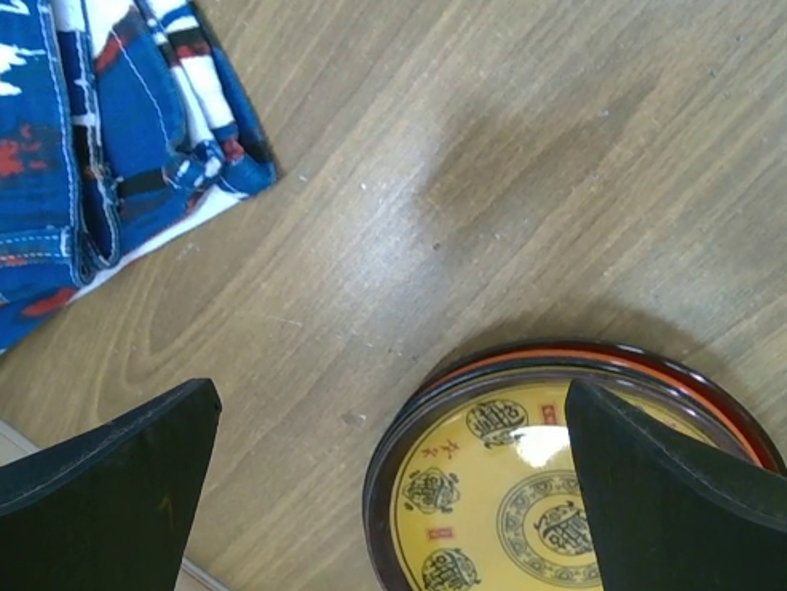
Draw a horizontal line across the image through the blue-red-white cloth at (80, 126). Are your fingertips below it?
Yes.
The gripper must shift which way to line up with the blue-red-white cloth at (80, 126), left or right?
Hmm, left.
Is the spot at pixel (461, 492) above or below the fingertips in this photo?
The spot at pixel (461, 492) appears below the fingertips in the photo.
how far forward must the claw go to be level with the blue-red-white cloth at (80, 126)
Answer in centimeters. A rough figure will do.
13 cm forward.
